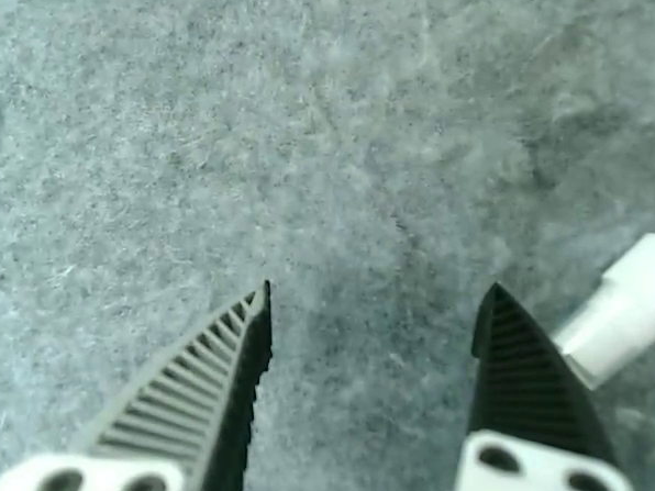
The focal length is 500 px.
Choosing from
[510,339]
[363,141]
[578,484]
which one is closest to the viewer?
[578,484]

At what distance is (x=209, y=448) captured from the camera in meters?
0.08

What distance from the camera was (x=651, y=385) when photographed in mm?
133

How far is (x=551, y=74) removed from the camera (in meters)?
0.15

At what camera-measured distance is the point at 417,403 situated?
5.40 inches

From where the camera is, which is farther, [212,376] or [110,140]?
[110,140]

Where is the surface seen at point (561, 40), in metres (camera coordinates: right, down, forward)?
(0.070, -0.062, 0.150)

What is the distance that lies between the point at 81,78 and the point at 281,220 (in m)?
0.08

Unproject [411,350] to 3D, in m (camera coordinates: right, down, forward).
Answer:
(0.024, 0.030, 0.139)

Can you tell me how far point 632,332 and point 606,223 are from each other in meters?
0.03

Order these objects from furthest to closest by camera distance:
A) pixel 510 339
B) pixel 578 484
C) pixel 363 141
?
1. pixel 363 141
2. pixel 510 339
3. pixel 578 484

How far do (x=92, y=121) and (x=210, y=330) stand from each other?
0.298 feet

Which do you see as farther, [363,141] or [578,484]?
[363,141]

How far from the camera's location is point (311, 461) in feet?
0.45

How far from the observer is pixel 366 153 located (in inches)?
5.89

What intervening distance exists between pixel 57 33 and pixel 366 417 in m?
0.16

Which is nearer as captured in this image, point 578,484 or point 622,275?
point 578,484

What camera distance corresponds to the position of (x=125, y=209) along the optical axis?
15.4 centimetres

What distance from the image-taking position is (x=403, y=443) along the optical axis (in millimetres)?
136

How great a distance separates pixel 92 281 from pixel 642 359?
0.520 feet

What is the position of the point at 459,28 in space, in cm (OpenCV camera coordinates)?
(4.1, -6.7, 15.3)

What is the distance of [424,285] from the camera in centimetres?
14.2

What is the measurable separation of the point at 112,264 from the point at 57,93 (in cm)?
6.1
